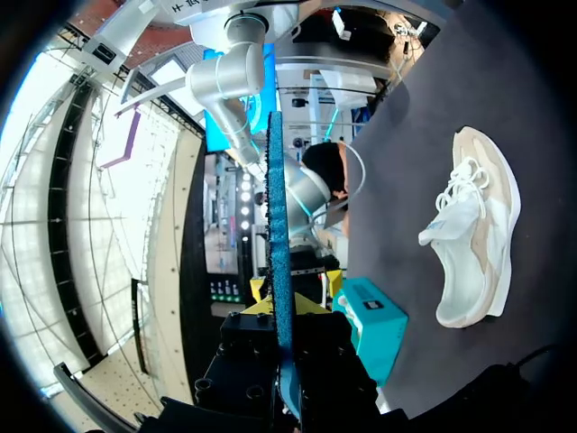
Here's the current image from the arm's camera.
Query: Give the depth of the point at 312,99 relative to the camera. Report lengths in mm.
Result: The depth is 2167 mm.
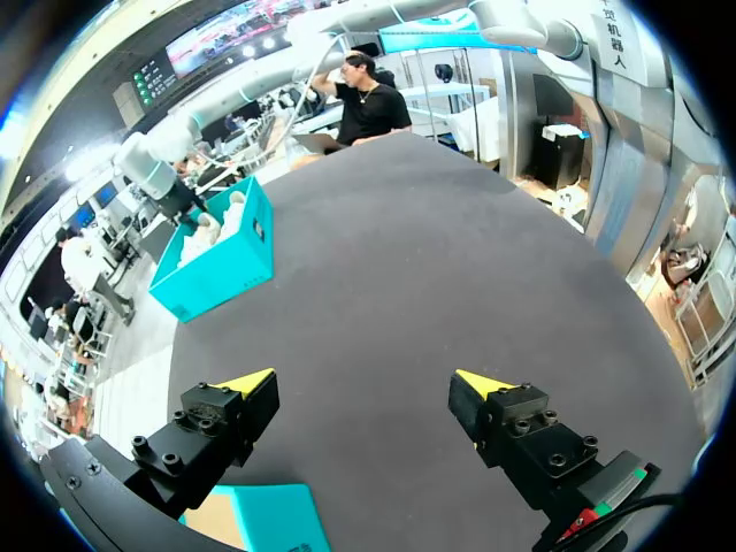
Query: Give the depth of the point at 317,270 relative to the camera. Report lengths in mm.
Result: The depth is 485 mm.
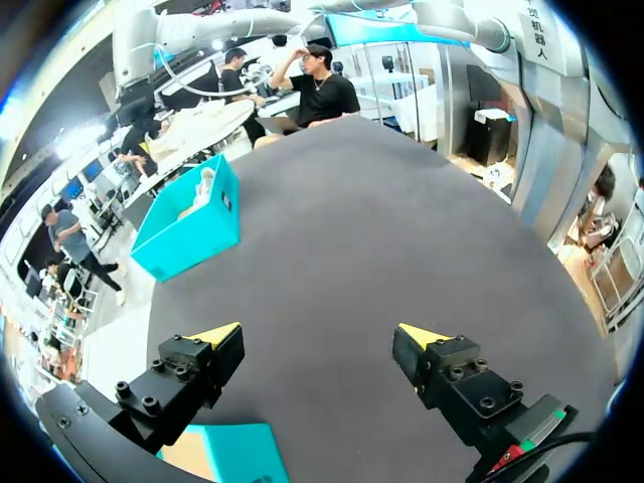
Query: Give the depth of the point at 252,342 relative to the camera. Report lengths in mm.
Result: The depth is 332 mm.
